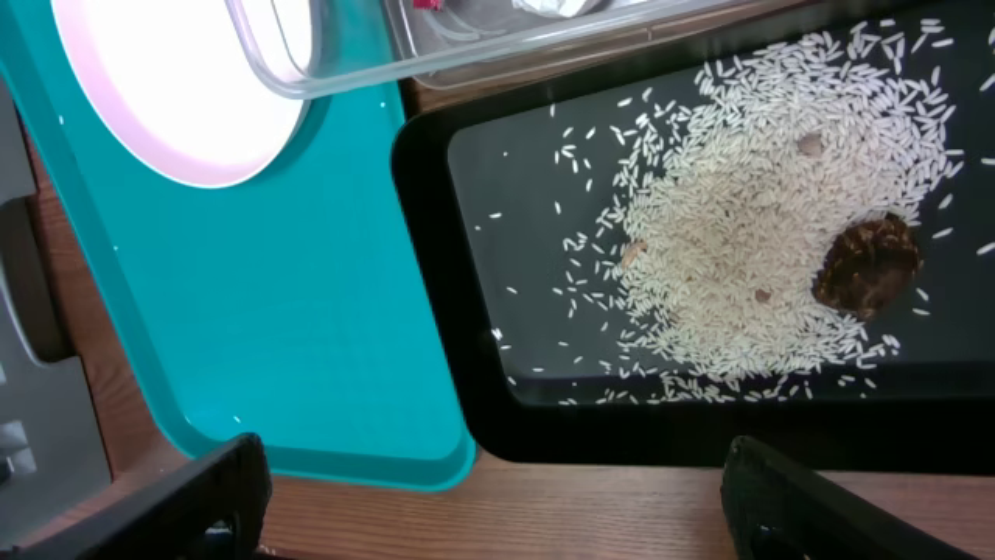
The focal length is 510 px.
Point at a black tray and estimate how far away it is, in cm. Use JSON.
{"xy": [460, 181], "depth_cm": 27.0}
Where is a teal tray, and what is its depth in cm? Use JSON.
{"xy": [257, 277], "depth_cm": 35.0}
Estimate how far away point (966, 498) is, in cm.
23.5
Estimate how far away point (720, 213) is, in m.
0.229
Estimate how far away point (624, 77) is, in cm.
22.5
